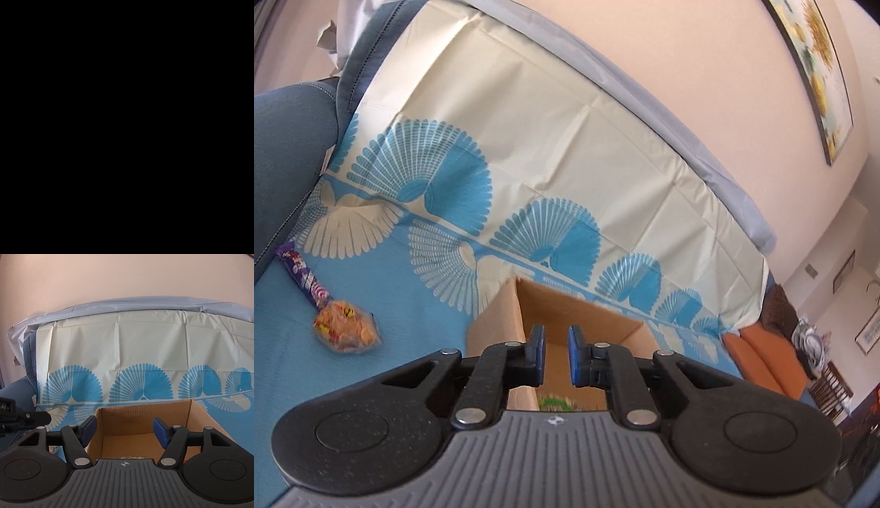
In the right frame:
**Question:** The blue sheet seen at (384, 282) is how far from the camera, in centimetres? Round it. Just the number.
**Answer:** 37

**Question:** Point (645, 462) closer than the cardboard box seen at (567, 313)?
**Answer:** Yes.

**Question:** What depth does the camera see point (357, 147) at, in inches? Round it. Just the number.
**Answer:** 14

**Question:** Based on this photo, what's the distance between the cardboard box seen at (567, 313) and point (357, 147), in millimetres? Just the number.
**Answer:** 441

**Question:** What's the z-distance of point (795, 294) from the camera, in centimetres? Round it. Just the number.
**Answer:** 238

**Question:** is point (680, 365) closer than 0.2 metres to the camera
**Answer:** Yes.

